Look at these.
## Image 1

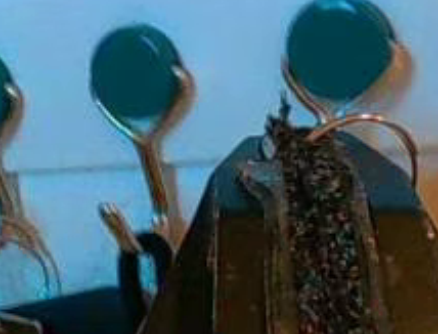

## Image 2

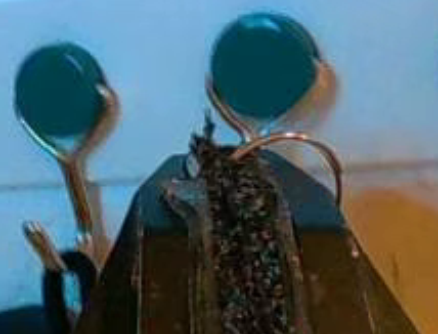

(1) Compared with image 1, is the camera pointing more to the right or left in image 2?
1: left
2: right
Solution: 2
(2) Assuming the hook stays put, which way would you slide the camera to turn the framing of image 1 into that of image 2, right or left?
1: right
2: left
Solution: 1
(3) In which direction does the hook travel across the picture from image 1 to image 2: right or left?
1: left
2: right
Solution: 1
